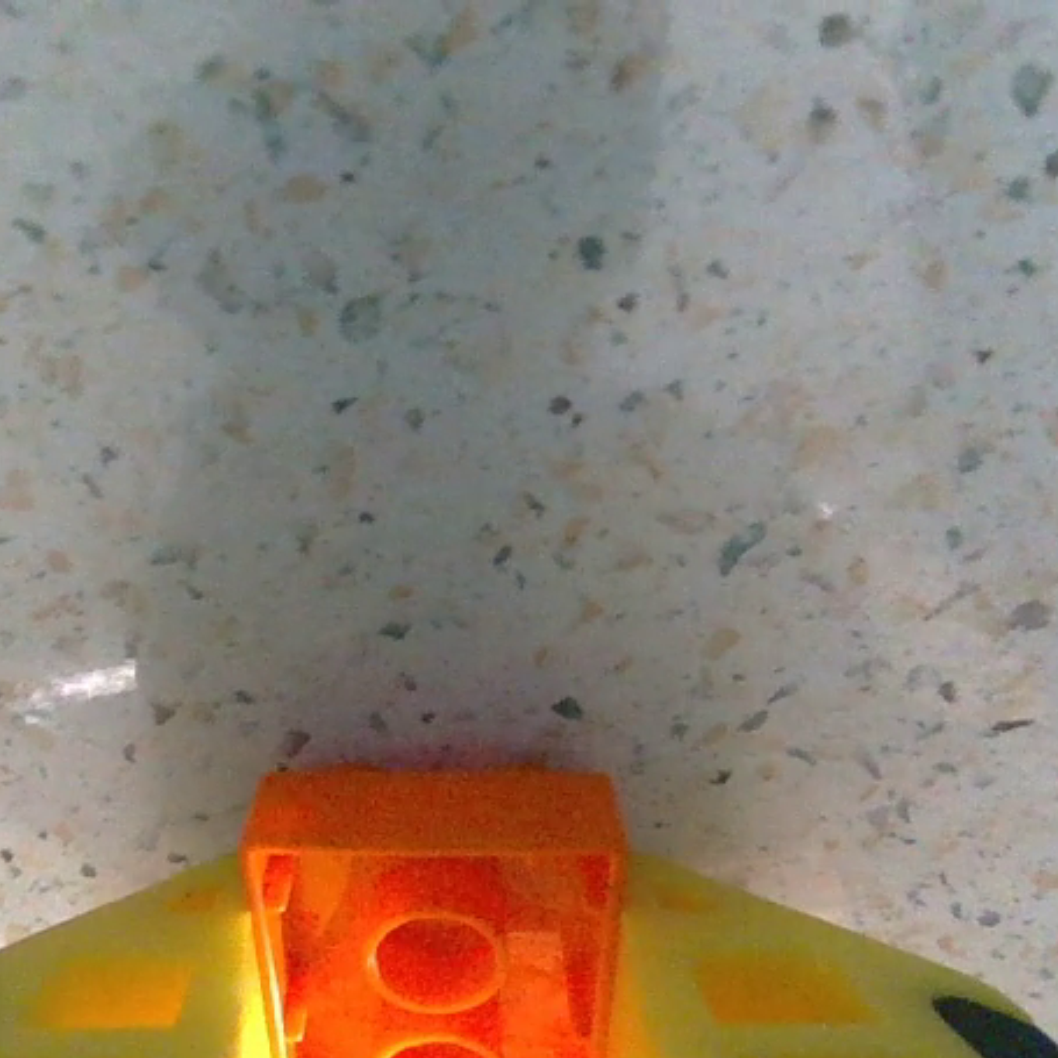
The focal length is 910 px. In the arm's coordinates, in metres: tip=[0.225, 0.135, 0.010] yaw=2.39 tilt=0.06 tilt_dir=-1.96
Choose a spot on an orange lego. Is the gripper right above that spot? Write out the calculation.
Orange lego: at (435, 908)
Going straight down, the gripper lands at: (440, 905)
Gap right in the image ≈ 0.000 m
Gap up in the image ≈ 0.009 m
Image right, in the arm's axes = (cos(yaw), sin(yaw)) = (cos(2.39), sin(2.39)) = (-0.731, 0.683)
Image up, in the arm's axes = (-sin(yaw), cos(yaw)) = (-0.683, -0.731)
Move = gap right × image right + gap up × image up = 0.000 × (-0.731, 0.683) + 0.009 × (-0.683, -0.731) = (-0.006, -0.007) m
New position = tip + move = (0.225, 0.135) + (-0.006, -0.007) = (0.219, 0.128) m
Length of the move = √((-0.006)² + (-0.007)²) = 0.009 m
Lined up (within 0.02 m)? 0.009 < 0.02, so yes
